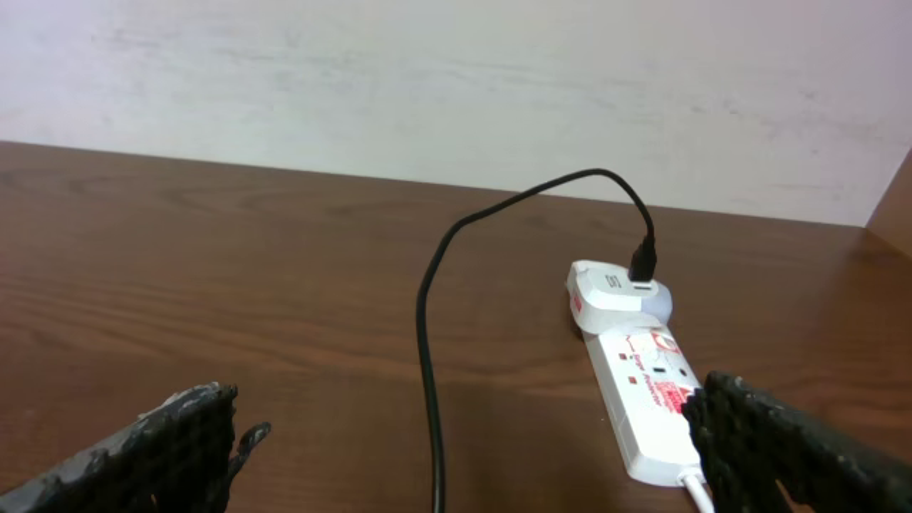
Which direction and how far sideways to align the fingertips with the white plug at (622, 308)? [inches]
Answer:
4.9 to the right
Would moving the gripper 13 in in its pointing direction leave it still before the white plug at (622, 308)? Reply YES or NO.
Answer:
NO
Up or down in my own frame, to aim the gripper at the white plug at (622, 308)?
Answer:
down
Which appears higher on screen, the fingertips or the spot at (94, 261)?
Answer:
the spot at (94, 261)
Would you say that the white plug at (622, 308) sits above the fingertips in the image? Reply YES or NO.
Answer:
YES
